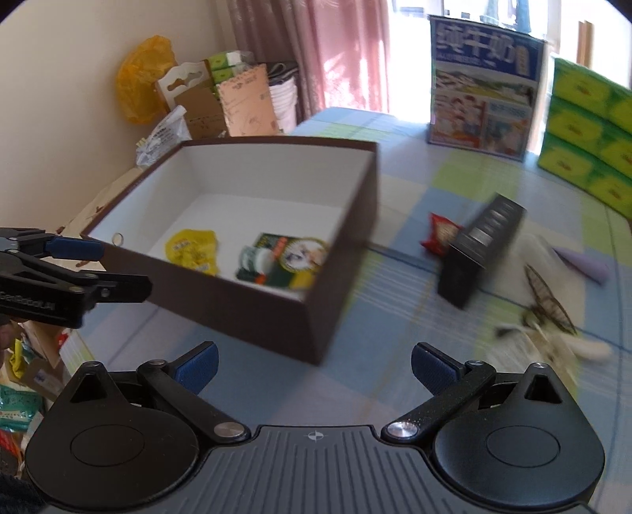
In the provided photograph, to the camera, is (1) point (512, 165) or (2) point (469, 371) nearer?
(2) point (469, 371)

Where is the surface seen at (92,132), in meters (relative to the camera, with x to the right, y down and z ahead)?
(-1.202, -0.755, 1.106)

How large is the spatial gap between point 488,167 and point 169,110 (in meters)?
1.364

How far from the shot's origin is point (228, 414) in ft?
0.856

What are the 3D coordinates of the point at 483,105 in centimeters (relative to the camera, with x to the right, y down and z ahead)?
(32.0, -32.0, 43.2)

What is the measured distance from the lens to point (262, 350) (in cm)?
30.5

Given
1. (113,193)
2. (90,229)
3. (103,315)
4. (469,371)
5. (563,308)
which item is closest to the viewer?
(469,371)

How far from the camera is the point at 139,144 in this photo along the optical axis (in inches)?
37.55

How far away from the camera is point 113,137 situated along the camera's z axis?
48.56 inches

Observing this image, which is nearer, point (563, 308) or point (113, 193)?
point (563, 308)

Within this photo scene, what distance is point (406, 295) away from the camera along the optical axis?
330 millimetres

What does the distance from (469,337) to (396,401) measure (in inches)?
4.23

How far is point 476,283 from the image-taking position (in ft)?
0.868

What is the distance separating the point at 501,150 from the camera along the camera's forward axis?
48.4cm

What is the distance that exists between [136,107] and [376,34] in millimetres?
1279

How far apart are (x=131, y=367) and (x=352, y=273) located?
0.968 ft

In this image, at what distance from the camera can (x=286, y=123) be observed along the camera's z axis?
152.8 cm
